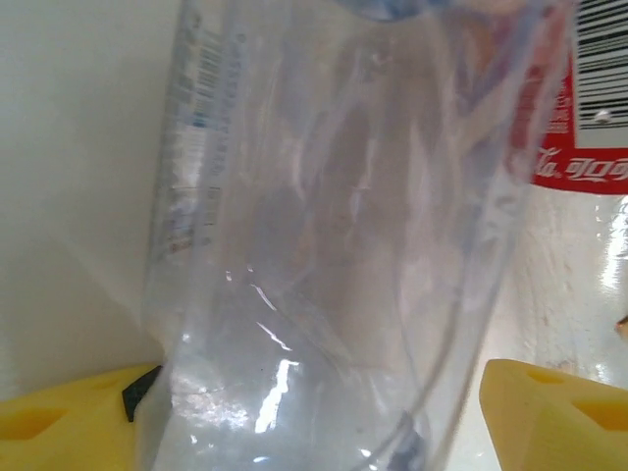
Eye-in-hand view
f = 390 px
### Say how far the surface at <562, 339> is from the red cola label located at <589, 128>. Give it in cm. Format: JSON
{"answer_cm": 7.7}

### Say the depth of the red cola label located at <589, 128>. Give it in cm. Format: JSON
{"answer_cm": 11.8}

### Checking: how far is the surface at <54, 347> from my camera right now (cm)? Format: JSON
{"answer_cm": 8.1}

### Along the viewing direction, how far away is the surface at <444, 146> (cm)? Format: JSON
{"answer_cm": 10.2}

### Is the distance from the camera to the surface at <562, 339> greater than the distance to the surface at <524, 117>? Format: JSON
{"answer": true}

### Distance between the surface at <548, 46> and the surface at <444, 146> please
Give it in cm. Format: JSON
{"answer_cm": 4.2}

